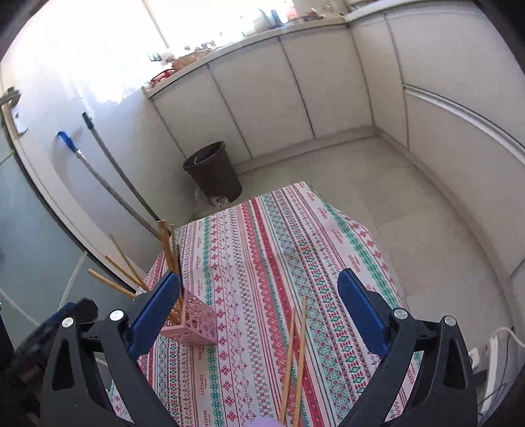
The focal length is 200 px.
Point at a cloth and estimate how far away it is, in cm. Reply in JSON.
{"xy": [252, 258], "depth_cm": 41.1}
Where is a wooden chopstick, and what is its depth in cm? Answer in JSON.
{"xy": [292, 319], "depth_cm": 28.9}
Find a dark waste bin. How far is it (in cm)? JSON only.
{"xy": [210, 168], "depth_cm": 95.9}
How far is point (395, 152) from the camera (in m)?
0.887
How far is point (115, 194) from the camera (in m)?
0.556
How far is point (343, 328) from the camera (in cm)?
24.8
